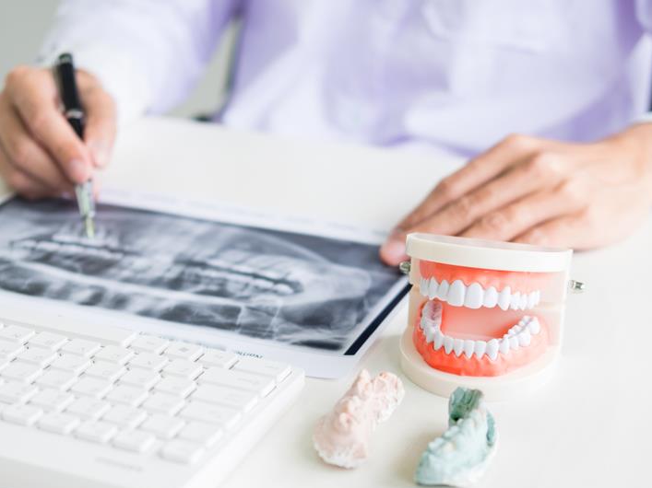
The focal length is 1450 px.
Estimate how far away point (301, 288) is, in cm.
74.9
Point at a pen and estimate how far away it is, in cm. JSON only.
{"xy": [77, 127], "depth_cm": 91.7}
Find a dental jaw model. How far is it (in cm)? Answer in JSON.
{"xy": [483, 315], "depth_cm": 65.9}
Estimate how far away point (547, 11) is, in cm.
104.6
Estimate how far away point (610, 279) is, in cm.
77.9
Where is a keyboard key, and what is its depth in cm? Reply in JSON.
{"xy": [238, 380], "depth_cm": 62.2}
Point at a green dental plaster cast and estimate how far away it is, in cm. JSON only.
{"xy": [460, 444], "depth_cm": 58.9}
